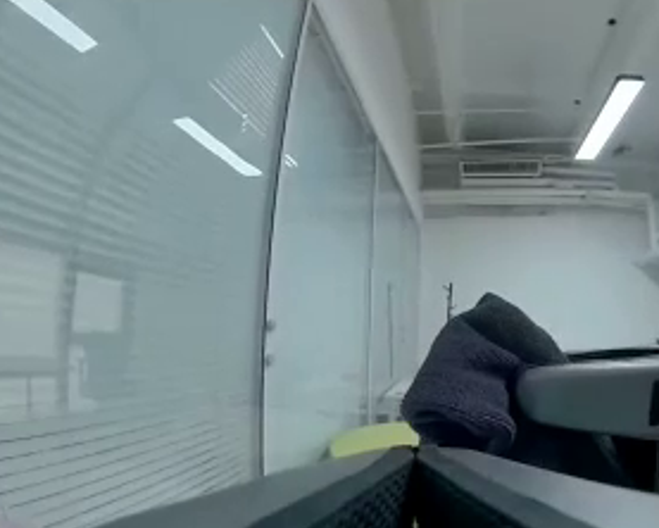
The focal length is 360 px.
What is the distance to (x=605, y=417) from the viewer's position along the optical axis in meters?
0.11

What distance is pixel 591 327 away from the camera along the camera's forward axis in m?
3.13

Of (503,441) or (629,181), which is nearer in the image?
(503,441)

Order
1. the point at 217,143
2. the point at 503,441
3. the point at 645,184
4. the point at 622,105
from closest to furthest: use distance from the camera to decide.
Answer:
the point at 503,441
the point at 217,143
the point at 622,105
the point at 645,184

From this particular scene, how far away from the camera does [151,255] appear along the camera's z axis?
66.5 centimetres

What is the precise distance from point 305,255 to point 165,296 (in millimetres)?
608

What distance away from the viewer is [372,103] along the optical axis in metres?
1.99

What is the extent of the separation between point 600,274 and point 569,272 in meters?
0.36

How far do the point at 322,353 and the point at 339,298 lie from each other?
272 mm

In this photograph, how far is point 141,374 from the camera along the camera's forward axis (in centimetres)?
62.7

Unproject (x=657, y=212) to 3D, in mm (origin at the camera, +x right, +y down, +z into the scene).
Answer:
(3476, -597, 2851)

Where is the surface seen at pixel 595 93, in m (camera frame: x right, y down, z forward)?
(2.256, -1.551, 2.435)

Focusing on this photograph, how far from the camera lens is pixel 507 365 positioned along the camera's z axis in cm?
13.8

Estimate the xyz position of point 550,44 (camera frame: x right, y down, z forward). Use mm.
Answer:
(1631, -1760, 2203)

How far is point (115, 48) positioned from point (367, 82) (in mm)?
1601

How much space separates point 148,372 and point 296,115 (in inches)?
35.59

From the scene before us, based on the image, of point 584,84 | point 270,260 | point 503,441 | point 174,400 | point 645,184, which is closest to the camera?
point 503,441

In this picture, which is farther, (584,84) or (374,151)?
(584,84)

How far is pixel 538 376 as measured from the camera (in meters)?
0.13

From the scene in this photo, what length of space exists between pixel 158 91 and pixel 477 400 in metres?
0.77

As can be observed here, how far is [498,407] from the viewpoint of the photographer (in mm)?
127

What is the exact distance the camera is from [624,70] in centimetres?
197.7

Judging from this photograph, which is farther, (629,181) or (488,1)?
(629,181)
